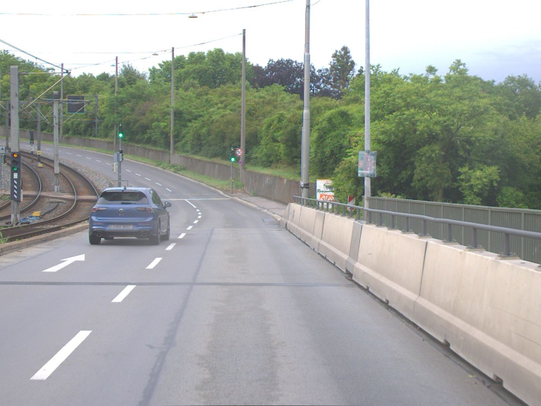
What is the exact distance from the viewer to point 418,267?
1348cm

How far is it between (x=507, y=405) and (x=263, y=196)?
6714 cm

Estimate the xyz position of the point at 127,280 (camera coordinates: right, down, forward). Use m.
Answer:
(-2.19, 1.19, 17.76)

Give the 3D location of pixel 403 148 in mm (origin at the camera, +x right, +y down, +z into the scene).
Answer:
(5289, -2161, 46066)

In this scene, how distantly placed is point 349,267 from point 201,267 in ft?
8.77

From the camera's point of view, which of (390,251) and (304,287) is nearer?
(390,251)

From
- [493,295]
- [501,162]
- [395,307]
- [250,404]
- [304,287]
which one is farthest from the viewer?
[501,162]

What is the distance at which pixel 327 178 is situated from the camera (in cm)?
5983

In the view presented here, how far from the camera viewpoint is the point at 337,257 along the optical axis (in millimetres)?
23298

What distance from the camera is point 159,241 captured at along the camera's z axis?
28114 mm

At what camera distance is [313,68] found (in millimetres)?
60485

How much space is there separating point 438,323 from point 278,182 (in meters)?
65.3

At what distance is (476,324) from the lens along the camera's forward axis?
10076 millimetres

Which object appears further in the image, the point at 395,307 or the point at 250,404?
the point at 395,307

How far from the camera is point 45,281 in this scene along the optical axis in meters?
17.4

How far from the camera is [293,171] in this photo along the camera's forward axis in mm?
72607

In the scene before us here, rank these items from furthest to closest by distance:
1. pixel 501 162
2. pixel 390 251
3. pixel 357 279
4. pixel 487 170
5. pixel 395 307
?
pixel 501 162 > pixel 487 170 > pixel 357 279 > pixel 390 251 > pixel 395 307

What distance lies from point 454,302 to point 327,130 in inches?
2040

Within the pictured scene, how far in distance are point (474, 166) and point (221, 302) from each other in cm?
2950

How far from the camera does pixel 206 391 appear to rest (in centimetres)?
846

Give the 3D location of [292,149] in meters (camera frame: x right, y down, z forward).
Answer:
(1.43, -3.43, 75.11)

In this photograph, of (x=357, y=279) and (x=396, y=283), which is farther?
(x=357, y=279)

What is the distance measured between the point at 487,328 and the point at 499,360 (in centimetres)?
81
